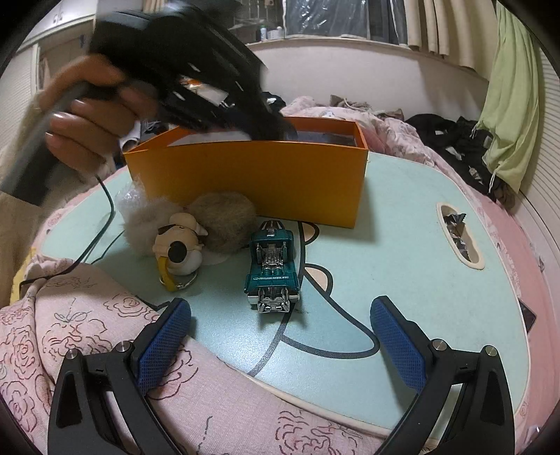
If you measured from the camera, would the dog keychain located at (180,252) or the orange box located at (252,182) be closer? The dog keychain is the nearer one.
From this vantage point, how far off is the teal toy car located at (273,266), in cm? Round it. Its depth is about 12 cm.
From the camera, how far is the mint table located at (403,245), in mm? Roughly 154 mm from the viewpoint.
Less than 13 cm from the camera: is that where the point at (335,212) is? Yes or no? no
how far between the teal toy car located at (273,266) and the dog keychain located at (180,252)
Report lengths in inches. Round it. About 2 in, straight-line.
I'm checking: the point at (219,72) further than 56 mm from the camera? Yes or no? yes
